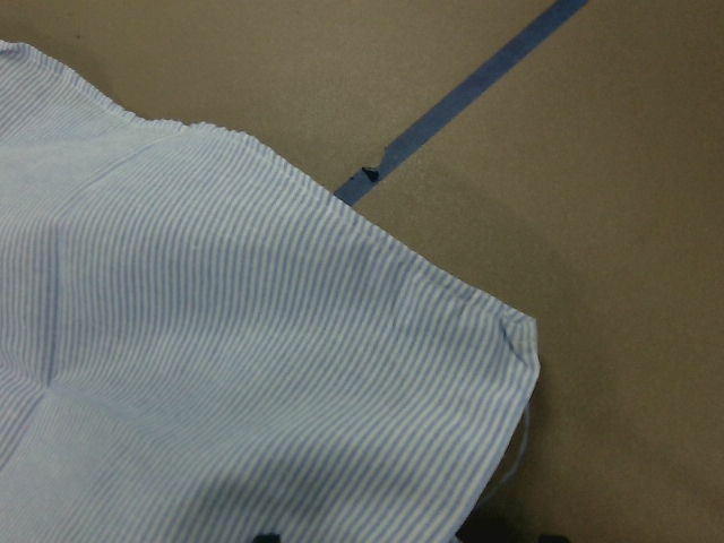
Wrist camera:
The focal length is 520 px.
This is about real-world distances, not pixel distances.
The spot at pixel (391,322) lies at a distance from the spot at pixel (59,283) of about 12.5 cm.
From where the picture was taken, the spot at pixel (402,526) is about 13.8 cm away.
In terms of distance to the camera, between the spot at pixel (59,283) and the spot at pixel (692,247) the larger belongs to the spot at pixel (59,283).
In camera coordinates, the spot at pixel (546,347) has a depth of 16.6 cm.
